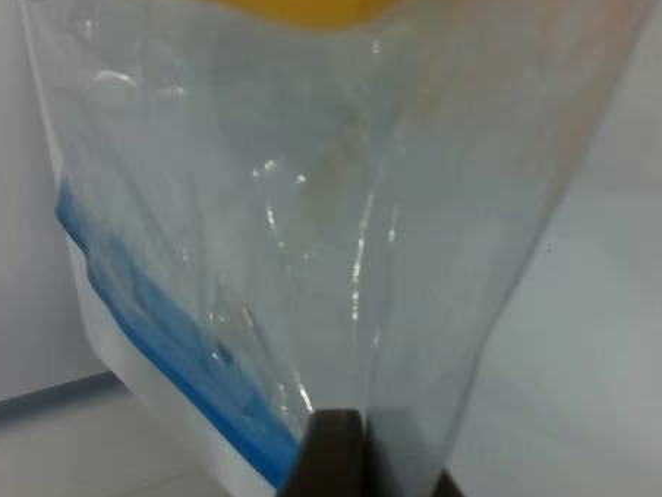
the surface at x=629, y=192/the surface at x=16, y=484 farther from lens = surface at x=16, y=484
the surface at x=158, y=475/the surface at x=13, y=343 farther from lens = surface at x=158, y=475
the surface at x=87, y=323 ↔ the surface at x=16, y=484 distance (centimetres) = 56.9
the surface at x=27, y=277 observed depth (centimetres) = 80.4
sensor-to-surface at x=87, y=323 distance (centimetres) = 79.7
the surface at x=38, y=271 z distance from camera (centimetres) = 80.8
